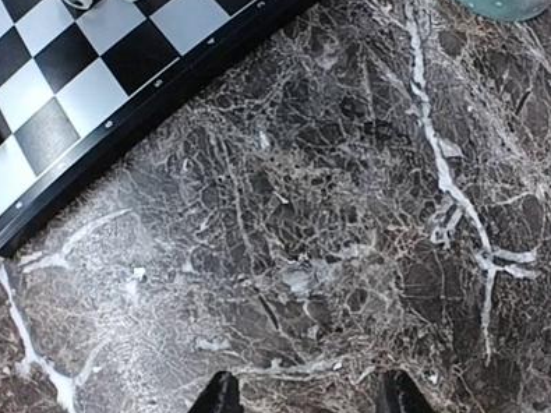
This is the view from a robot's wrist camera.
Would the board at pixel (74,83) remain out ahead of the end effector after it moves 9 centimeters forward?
Yes
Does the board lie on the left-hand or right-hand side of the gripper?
The answer is left.
